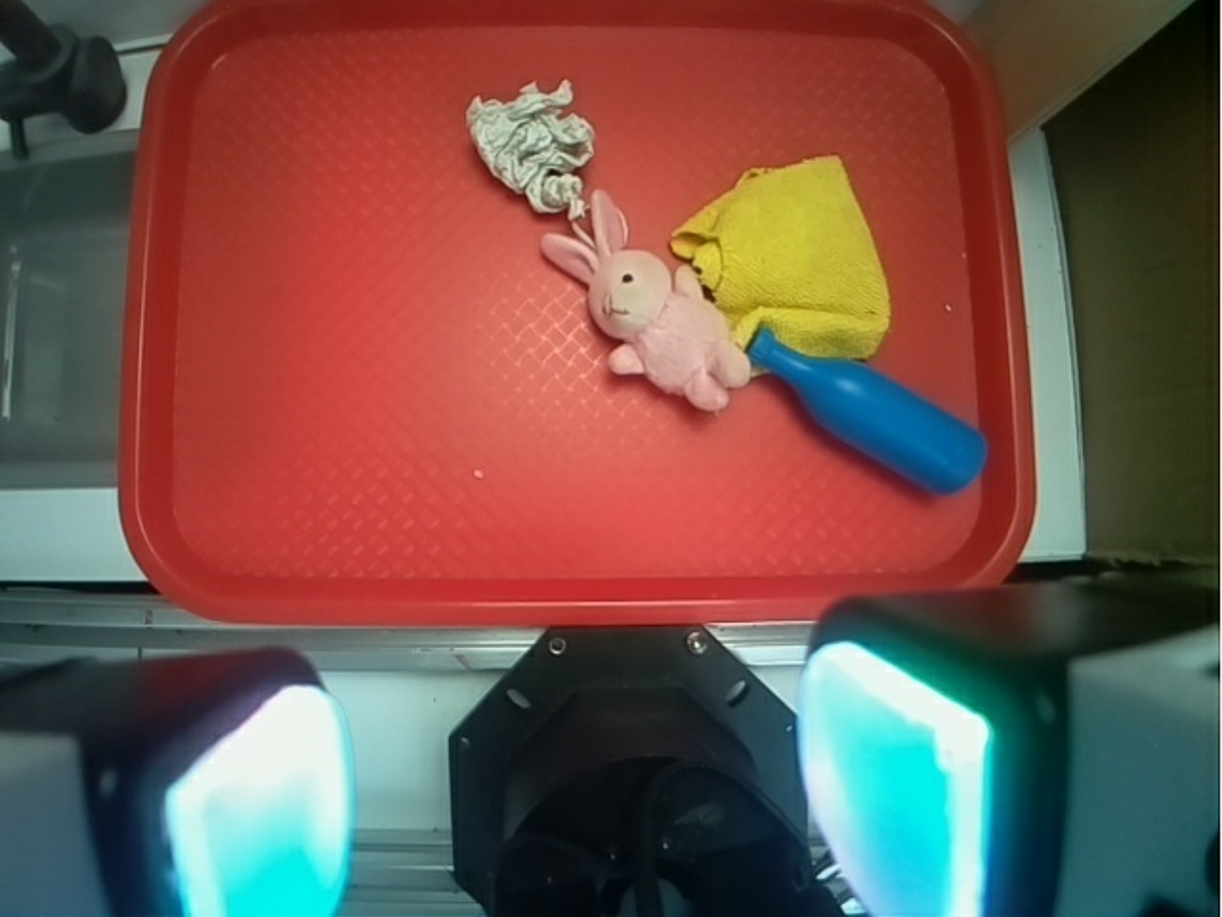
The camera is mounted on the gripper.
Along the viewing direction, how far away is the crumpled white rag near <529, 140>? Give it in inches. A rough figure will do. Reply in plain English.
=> The crumpled white rag near <529, 140> sits 10 inches from the camera.
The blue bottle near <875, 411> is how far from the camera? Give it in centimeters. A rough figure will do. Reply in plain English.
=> The range from the camera to the blue bottle near <875, 411> is 26 centimeters.
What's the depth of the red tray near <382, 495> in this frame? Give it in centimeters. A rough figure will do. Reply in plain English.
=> Relative to the camera, the red tray near <382, 495> sits at a depth of 29 centimeters.
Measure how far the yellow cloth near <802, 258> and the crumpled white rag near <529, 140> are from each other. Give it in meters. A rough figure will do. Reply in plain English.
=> Straight-line distance, the yellow cloth near <802, 258> to the crumpled white rag near <529, 140>: 0.13 meters.
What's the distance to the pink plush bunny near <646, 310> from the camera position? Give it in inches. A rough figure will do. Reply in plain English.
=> The distance between the lens and the pink plush bunny near <646, 310> is 10 inches.
